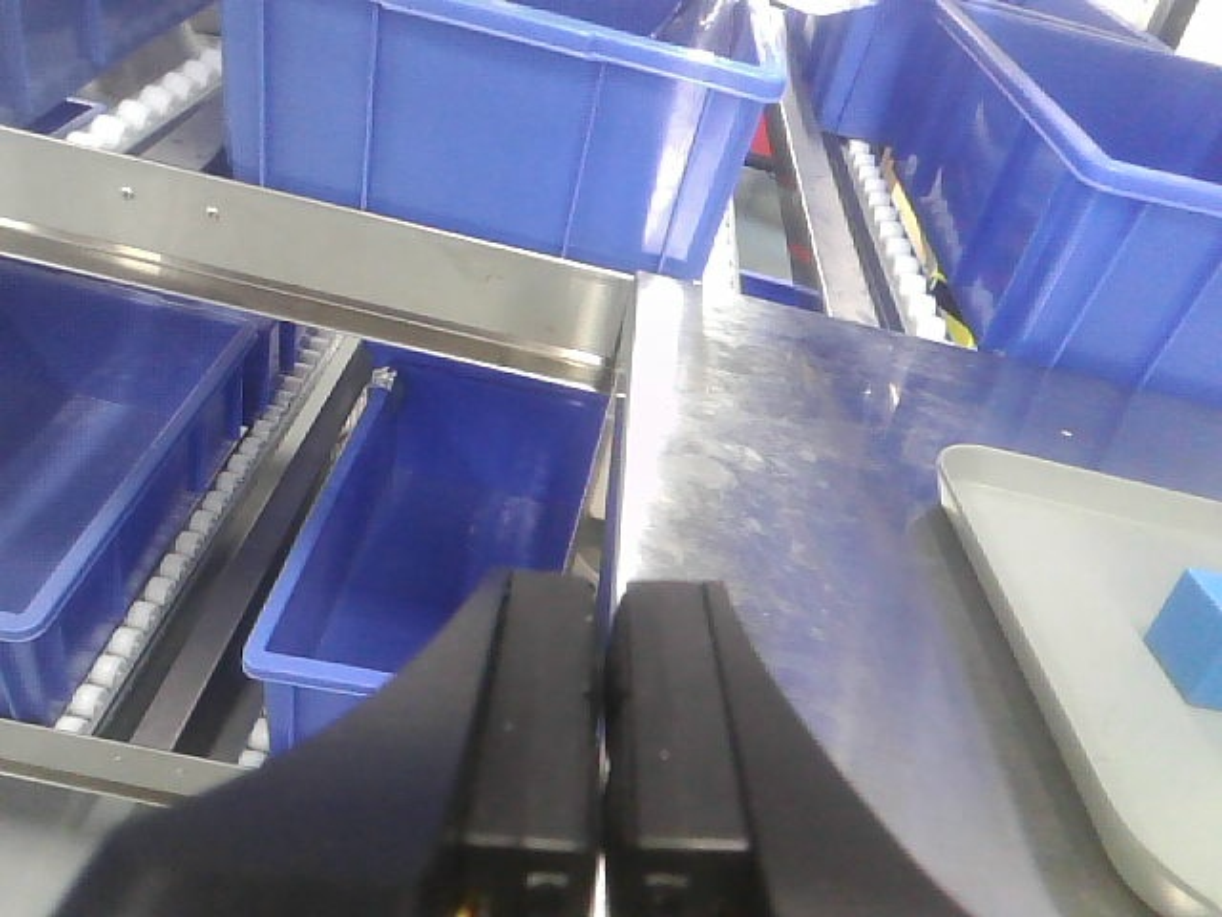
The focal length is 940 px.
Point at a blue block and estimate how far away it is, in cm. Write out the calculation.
Pixel: (1186, 631)
Edges: (1183, 574), (1183, 696)
Size in the image = 696 − 574 = 122 px
Real size ≈ 4.2 cm
Depth = focal length × real size ÷ size in the image = 940 × 4.2 ÷ 122 = 32.4 cm
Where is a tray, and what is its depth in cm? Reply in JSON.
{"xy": [1079, 553], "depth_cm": 40.1}
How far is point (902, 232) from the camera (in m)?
0.835
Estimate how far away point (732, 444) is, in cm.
43.1
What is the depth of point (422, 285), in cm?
61.4
